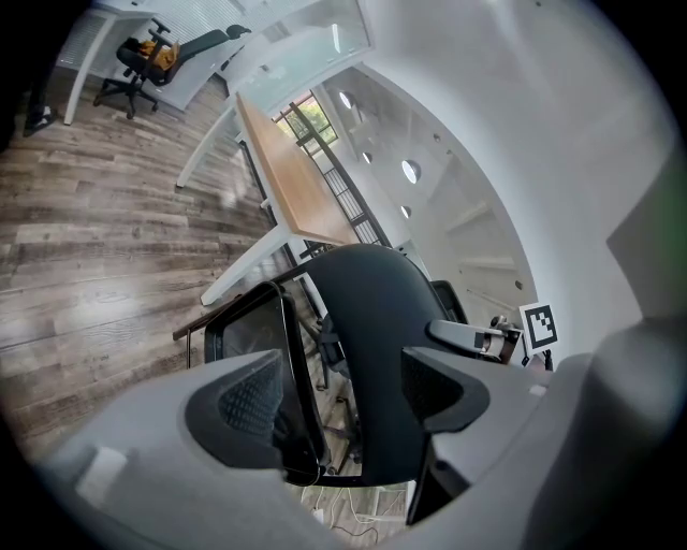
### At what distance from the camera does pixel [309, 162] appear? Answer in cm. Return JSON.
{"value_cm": 118.7}

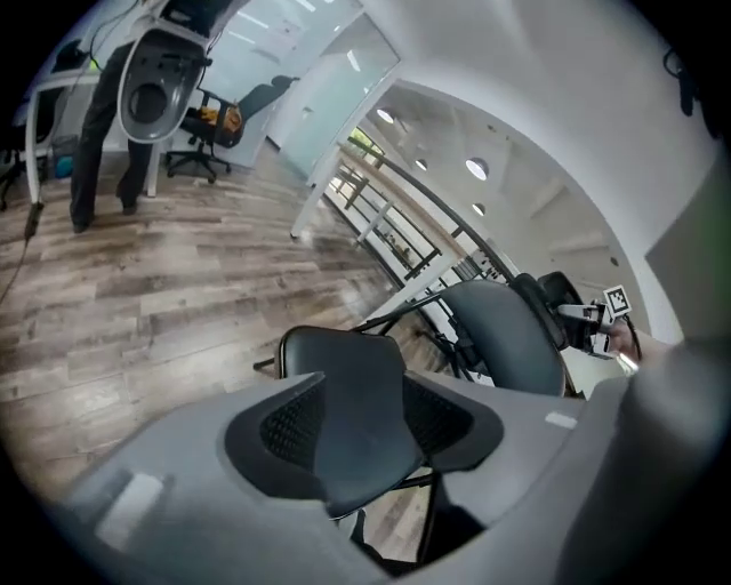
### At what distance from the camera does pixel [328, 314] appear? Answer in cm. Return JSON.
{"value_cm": 100.3}

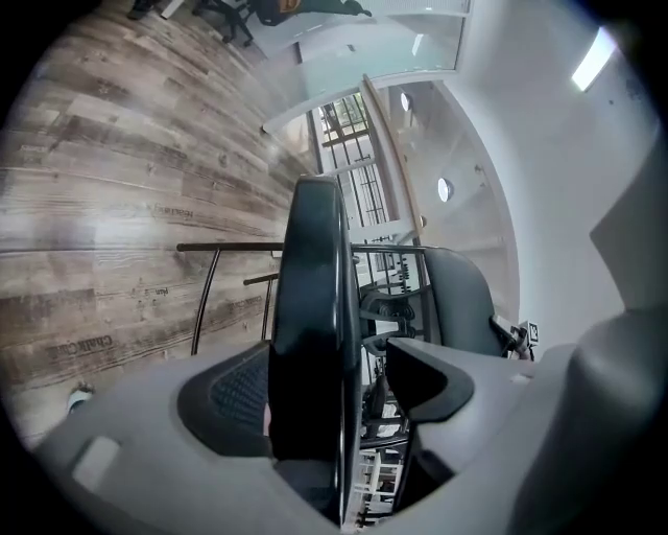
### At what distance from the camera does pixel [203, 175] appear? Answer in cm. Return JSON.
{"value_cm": 47.8}

